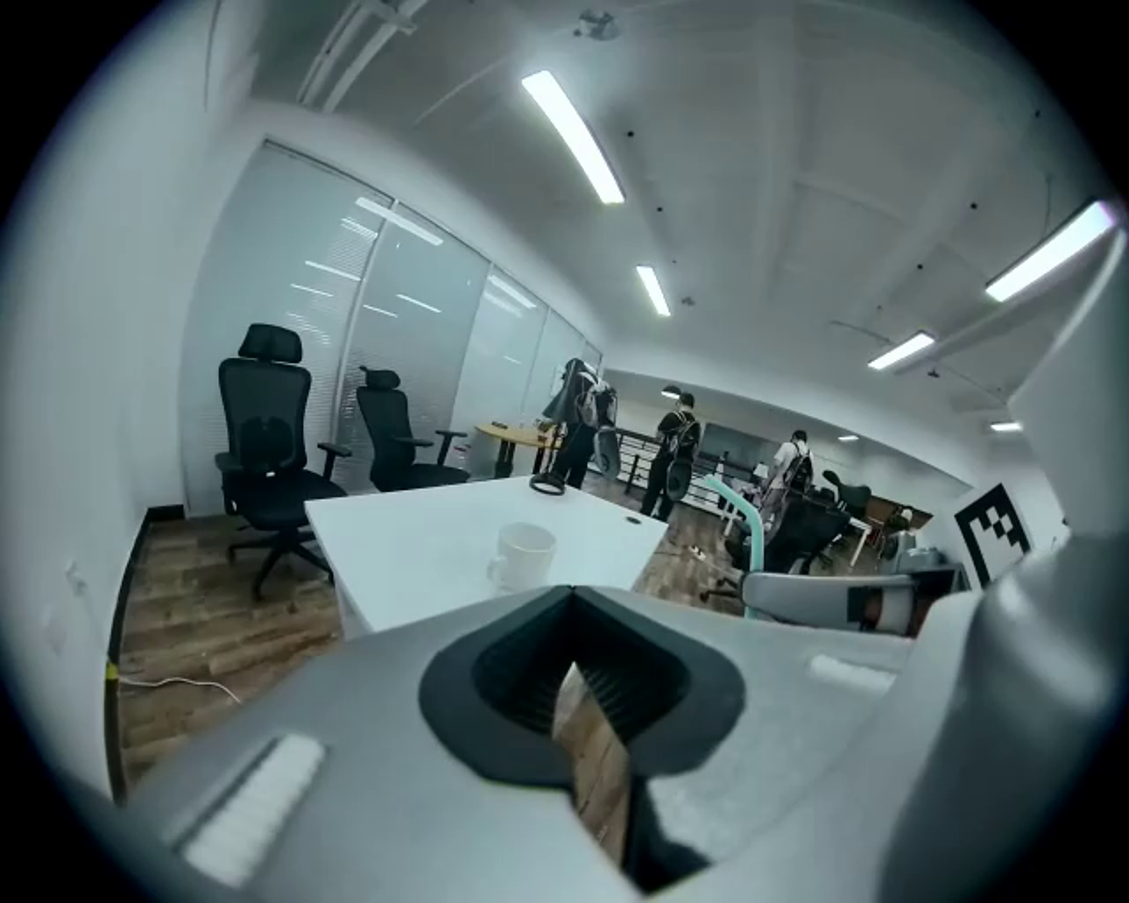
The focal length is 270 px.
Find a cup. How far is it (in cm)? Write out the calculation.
Location: (526, 552)
Opposite edges: (496, 555), (550, 564)
Size in the image = √((550 − 496)² + (564 − 555)²) = 55 px
Real size ≈ 8.5 cm
Depth = focal length × real size ÷ size in the image = 270 × 8.5 ÷ 55 = 41.7 cm
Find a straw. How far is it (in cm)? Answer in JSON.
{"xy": [755, 531], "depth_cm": 16.2}
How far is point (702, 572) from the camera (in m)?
2.094
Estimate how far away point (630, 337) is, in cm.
448.6
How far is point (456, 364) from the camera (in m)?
2.298
